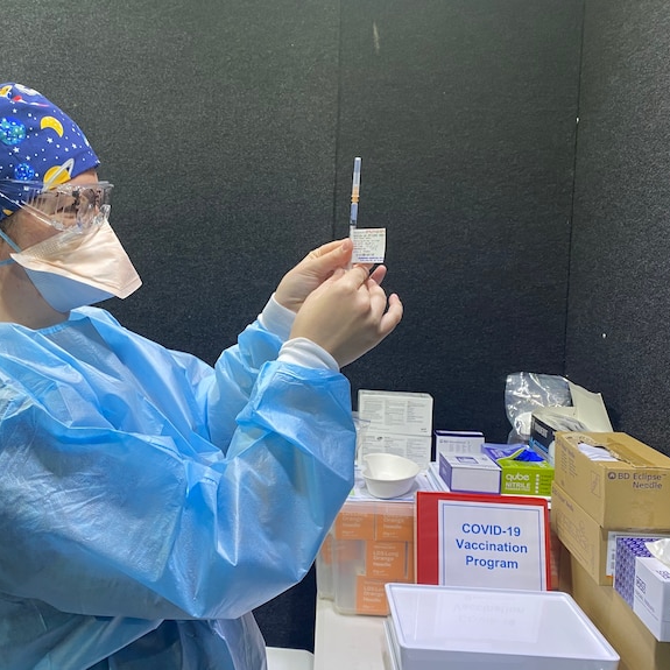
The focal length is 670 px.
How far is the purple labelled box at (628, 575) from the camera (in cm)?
102.3
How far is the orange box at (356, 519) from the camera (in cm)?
134.5
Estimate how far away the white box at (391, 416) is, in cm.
162.8
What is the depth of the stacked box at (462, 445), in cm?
147.9
